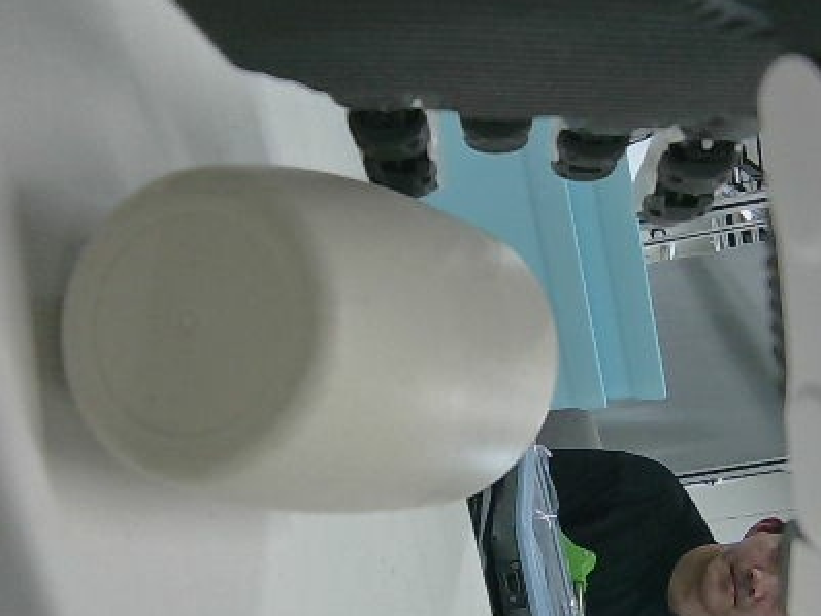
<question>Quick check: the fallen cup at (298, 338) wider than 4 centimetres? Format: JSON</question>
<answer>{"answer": true}</answer>
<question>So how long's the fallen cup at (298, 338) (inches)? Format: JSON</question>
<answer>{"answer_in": 3.7}</answer>
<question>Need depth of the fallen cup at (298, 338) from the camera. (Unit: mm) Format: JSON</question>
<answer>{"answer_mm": 137}</answer>
